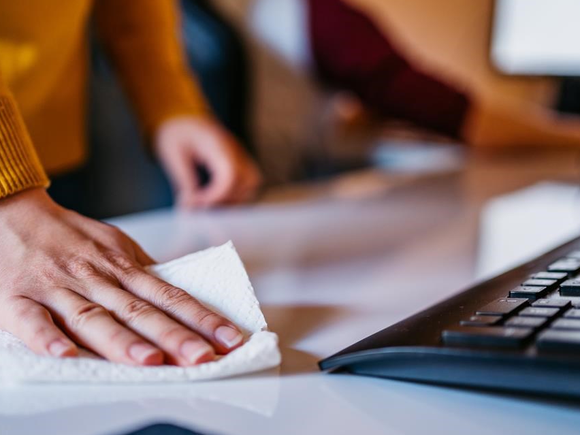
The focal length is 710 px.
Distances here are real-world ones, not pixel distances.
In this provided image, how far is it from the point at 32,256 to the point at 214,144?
501mm

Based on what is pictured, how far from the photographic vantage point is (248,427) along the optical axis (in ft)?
0.92

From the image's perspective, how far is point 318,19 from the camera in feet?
4.32

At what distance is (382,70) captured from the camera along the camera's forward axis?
4.41 feet

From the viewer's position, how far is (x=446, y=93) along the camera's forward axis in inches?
53.0

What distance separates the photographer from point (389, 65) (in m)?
1.35

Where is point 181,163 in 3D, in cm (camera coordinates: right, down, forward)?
(-13, -6, 86)

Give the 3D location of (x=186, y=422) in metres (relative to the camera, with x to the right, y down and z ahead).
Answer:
(-0.04, 0.08, 0.28)

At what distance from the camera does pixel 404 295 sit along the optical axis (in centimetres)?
49

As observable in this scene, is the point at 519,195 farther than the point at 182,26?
No

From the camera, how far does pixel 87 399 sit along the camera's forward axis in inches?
12.0

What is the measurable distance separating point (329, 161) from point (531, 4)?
2.87 feet

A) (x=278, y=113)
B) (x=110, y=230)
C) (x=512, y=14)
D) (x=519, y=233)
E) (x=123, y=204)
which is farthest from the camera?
(x=512, y=14)

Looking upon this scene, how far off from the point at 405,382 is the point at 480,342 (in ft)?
0.15

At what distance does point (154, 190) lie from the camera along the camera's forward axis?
117 cm

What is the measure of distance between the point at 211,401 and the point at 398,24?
2.25 m

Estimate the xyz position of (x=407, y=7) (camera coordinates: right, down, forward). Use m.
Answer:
(0.39, -0.69, 2.37)

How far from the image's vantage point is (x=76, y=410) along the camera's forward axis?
0.96ft

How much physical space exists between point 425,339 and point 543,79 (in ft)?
6.44

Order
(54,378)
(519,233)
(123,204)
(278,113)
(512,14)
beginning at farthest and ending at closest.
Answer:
(512,14)
(278,113)
(123,204)
(519,233)
(54,378)

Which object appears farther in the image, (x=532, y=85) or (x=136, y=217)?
(x=532, y=85)

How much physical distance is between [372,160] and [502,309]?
4.10 feet

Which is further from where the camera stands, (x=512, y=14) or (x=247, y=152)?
(x=512, y=14)
